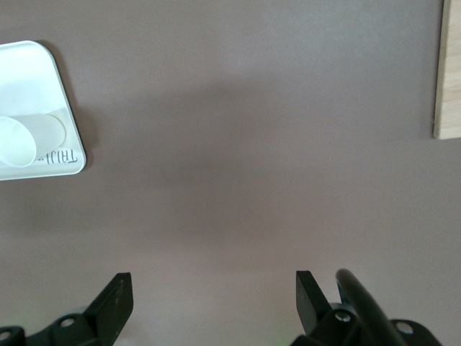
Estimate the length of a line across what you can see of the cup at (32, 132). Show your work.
Physical size ≈ 7.2 cm
Edges: (32, 115), (32, 162)
Size in pixels = 162 - 115 = 47 px
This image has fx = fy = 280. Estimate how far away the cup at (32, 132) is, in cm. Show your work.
Depth = focal length × physical size / size in pixels = 280 × 7.2 / 47 = 42.9 cm
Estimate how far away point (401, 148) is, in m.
0.424
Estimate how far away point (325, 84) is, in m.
0.403
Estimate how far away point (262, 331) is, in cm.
60.4
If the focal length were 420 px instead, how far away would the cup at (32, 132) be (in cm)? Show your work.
Depth = focal length × physical size / size in pixels = 420 × 7.2 / 47 = 64.3 cm
